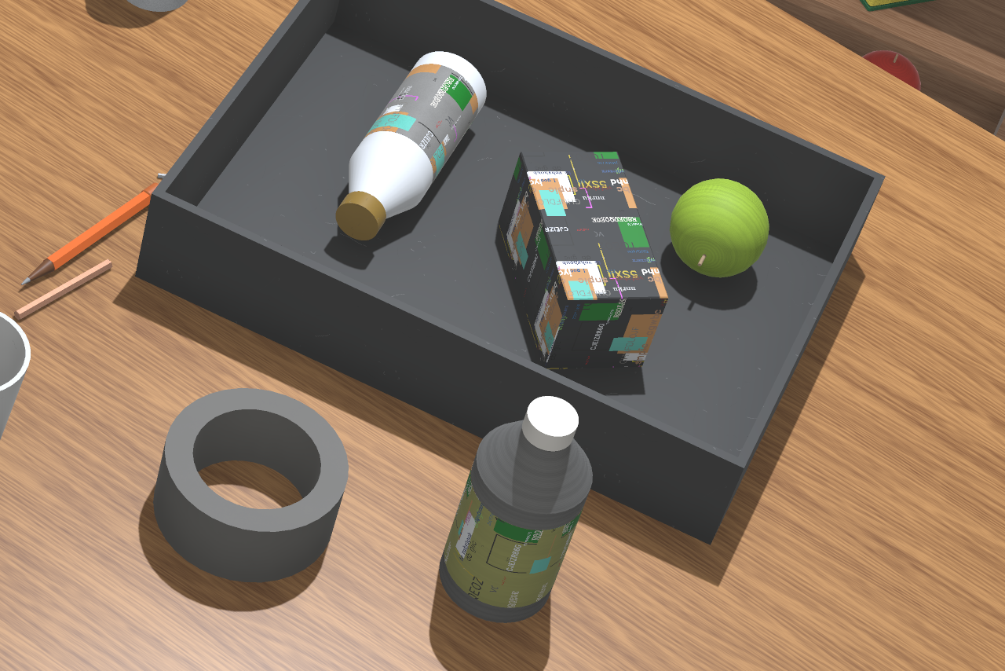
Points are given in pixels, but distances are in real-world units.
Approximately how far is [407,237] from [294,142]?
4.20 inches

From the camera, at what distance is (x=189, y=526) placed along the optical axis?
176.9 cm

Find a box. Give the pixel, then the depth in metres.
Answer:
(582,260), 1.930 metres

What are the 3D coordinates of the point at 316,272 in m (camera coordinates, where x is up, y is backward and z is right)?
(0.039, -1.867, -0.113)

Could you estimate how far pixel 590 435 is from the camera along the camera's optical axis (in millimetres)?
1867

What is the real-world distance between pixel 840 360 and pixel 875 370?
0.079 ft

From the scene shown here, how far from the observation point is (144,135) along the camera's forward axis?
201.8cm

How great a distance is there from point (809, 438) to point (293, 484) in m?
0.35

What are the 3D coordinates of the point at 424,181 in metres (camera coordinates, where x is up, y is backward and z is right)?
(0.101, -1.990, -0.051)

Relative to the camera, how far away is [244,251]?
1.88 metres

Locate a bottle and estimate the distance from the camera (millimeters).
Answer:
(410, 142), 1988 millimeters

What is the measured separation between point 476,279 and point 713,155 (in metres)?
0.20

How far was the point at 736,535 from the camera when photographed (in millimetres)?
1899

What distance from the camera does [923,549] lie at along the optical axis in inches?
75.82

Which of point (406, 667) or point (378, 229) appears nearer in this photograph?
point (406, 667)

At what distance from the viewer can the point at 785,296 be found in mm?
2048

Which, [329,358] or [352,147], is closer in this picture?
[329,358]

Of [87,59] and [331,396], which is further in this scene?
[87,59]

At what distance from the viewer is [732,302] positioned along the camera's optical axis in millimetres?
2033
